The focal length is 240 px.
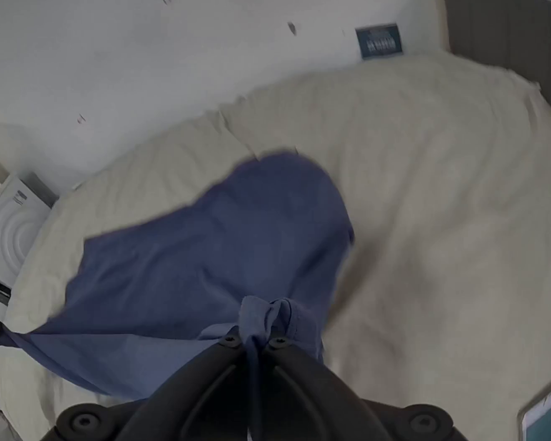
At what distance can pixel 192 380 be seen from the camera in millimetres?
61

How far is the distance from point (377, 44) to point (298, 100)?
0.52 m

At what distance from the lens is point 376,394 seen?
0.17 metres

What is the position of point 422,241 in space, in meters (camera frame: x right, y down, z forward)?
(0.166, 0.023, 0.236)

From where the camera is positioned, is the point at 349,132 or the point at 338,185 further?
the point at 349,132

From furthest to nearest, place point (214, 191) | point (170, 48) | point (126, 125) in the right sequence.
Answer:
point (126, 125) > point (170, 48) > point (214, 191)

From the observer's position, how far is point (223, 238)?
316 mm

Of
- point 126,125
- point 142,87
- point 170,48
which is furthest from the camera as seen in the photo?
point 126,125

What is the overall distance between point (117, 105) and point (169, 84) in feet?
0.86

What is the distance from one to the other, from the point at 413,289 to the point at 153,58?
3.281 feet

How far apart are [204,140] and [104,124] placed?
67.5cm

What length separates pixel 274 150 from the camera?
0.43 metres

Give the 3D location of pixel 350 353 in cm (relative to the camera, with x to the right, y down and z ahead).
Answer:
(7.5, 12.7, 20.0)

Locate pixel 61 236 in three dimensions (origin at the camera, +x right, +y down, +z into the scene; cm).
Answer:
(-75.1, 5.3, 60.7)

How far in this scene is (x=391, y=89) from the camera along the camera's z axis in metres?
0.45

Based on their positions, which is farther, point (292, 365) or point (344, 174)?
point (344, 174)

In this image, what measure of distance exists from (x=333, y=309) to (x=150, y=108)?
990 millimetres

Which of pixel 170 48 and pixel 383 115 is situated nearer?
pixel 383 115

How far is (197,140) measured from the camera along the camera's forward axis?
591 millimetres

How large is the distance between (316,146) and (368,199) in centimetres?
15.5

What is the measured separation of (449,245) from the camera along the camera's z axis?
0.728ft

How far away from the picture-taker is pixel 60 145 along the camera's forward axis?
854 mm

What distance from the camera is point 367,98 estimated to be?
0.45 m
